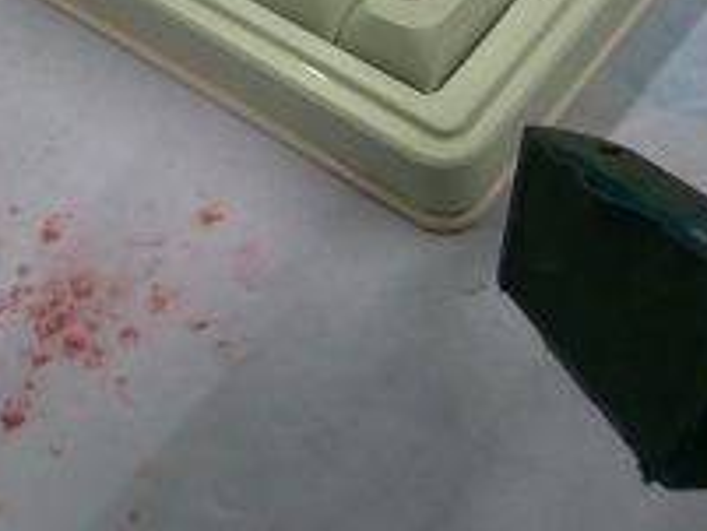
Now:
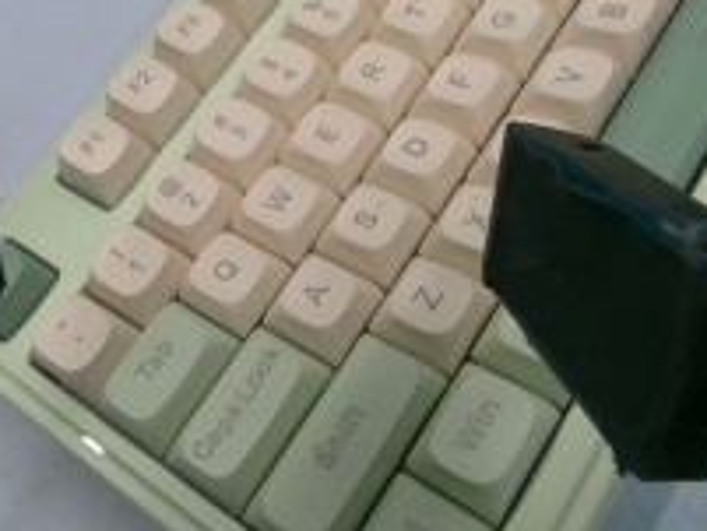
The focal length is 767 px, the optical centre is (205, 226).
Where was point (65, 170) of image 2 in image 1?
out of view
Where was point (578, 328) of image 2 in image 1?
on the gripper
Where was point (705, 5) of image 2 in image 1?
out of view
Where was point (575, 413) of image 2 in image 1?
out of view
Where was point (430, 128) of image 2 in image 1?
out of view
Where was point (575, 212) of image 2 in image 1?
on the gripper
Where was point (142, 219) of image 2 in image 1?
out of view
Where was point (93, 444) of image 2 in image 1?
out of view
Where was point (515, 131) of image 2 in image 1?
on the gripper
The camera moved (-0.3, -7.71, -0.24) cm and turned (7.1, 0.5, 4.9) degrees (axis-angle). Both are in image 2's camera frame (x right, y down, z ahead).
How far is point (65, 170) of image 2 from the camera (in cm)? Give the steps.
Match in image 1: out of view, so can't triangulate
Estimated depth ≈ 18.1 cm
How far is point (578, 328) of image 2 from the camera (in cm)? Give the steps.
Match in image 1: it moves with the camera, so can't triangulate
Estimated depth ≈ 8.9 cm
